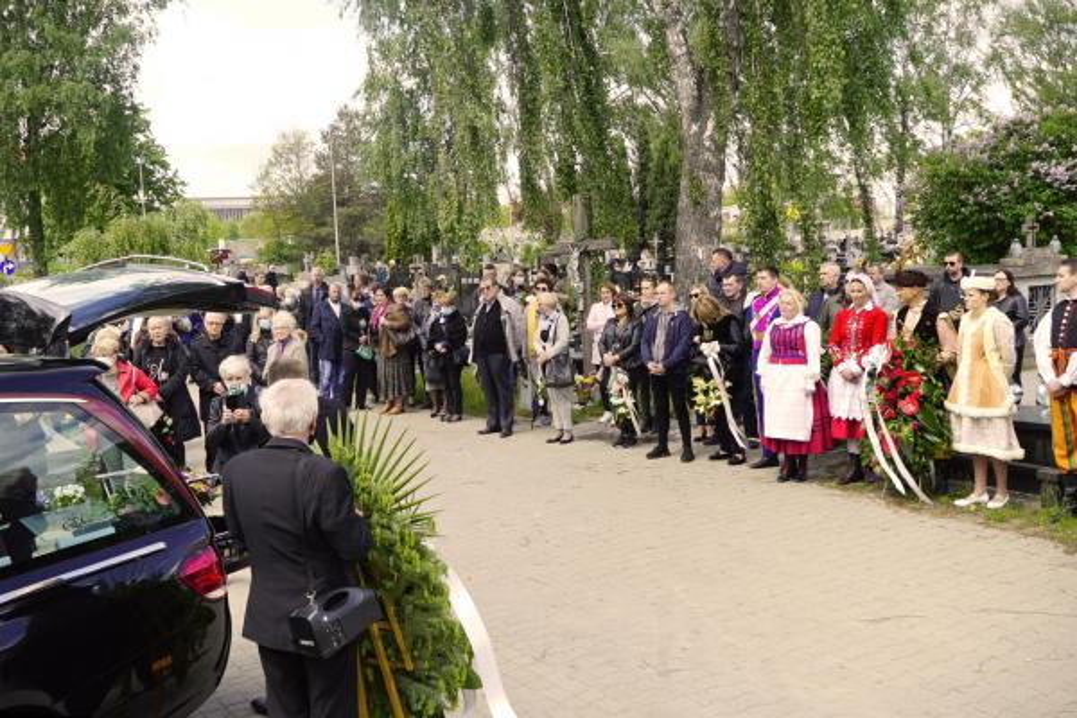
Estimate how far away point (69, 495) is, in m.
3.99
